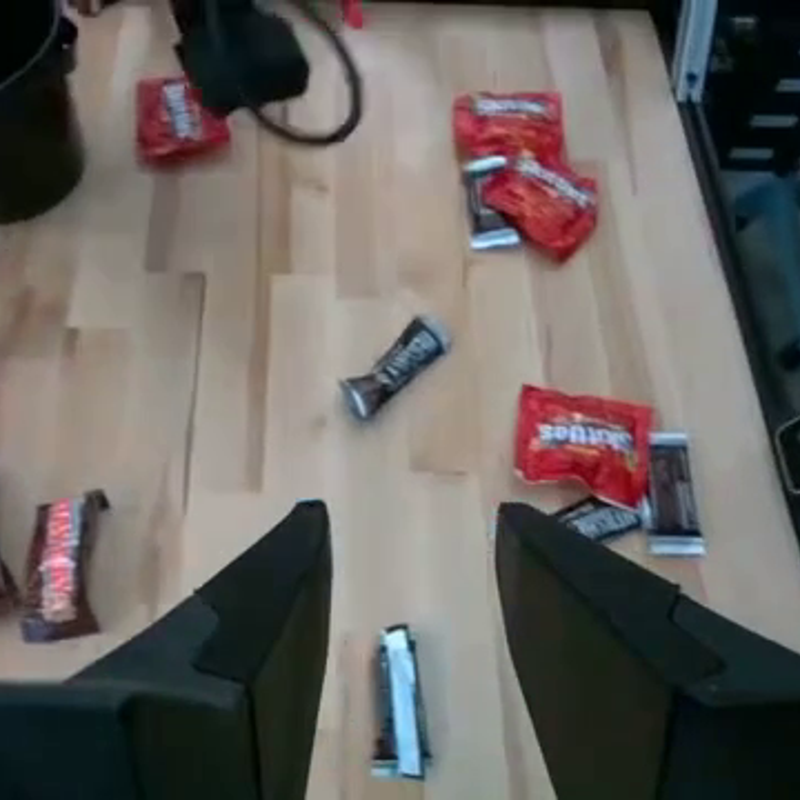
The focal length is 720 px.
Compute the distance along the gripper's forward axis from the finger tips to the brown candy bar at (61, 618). About 21.9 cm.
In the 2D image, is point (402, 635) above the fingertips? No.
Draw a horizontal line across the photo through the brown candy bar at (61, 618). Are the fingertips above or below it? Above.
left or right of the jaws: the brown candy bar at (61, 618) Left.
